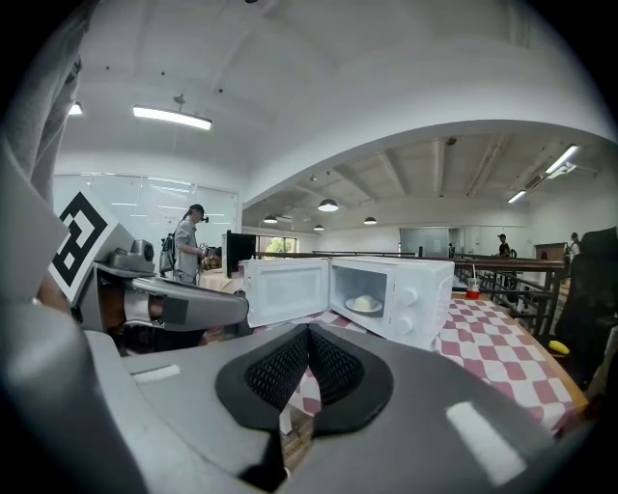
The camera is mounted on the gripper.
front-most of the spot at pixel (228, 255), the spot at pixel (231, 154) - the spot at pixel (228, 255)
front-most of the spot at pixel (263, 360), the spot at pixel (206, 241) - the spot at pixel (263, 360)
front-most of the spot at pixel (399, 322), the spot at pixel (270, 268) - the spot at pixel (399, 322)
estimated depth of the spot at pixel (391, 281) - 0.39 m
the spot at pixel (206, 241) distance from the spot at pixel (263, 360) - 3.36 m
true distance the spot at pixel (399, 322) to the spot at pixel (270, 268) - 0.44 m
